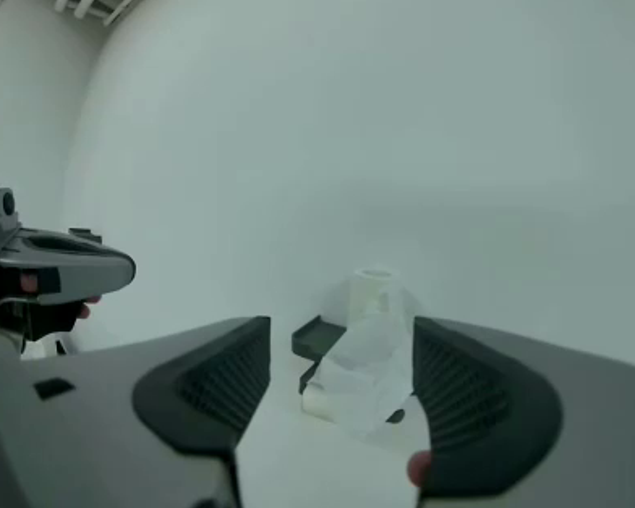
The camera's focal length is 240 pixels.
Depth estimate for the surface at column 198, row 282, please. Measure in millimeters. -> 514 millimeters
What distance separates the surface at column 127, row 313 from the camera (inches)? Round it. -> 28 inches
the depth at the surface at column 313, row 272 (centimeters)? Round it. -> 39 centimeters
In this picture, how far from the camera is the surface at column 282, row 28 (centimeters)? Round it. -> 38 centimeters
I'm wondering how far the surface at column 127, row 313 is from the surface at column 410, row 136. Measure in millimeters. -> 919 millimeters
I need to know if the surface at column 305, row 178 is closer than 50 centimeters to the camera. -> Yes
